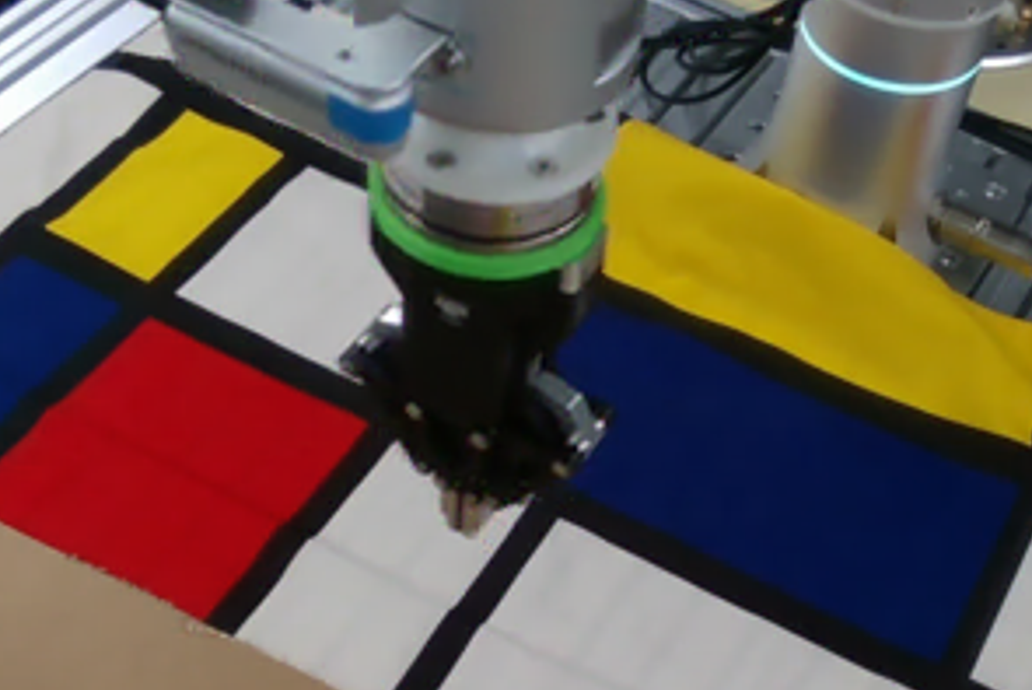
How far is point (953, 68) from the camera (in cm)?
101.0
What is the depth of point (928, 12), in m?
0.970
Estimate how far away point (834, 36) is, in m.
1.012
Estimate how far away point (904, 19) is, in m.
0.976
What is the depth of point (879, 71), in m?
1.009
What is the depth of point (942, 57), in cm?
99.9
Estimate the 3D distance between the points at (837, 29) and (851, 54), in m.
0.018
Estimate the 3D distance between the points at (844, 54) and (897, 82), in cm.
3.8
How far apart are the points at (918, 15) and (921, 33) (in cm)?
1.3
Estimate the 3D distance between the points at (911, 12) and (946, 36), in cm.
3.0
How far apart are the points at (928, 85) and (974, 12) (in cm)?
5.5
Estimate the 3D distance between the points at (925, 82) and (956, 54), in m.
0.025
